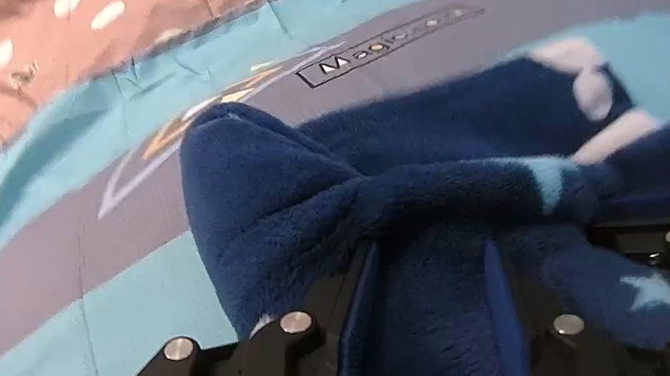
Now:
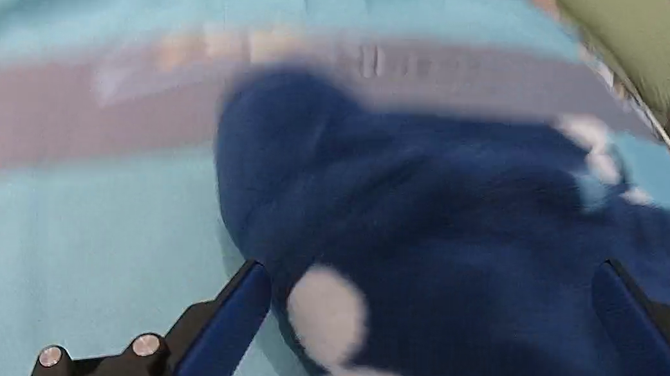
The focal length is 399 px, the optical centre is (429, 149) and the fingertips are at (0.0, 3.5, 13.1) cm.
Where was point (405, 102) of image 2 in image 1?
[372, 89]
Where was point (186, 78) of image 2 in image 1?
[166, 155]
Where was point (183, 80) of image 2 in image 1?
[164, 158]
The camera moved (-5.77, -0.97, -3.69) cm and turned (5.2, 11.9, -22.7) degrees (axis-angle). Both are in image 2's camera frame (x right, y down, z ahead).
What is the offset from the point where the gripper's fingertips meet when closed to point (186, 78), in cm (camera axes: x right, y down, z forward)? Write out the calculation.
Same point in image 1: (166, 155)
Lens distortion: too large to triangulate
Depth ≈ 24.8 cm
Right of the camera ≈ -17.7 cm
Down from the camera ≈ -5.2 cm
From the fingertips = (right, down, depth) − fingertips = (-17.7, -5.2, 24.8) − (0.0, 3.5, 13.1) = (-17.7, -8.7, 11.7) cm
Would closing now pinch that exact spot? no
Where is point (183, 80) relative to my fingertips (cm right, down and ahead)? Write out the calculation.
Same point in image 1: (164, 158)
Lens distortion: too large to triangulate
Depth ≈ 24.5 cm
Right of the camera ≈ -17.8 cm
Down from the camera ≈ -5.0 cm
From the fingertips = (right, down, depth) − fingertips = (-17.8, -5.0, 24.5) − (0.0, 3.5, 13.1) = (-17.8, -8.5, 11.4) cm
Would closing now pinch that exact spot? no
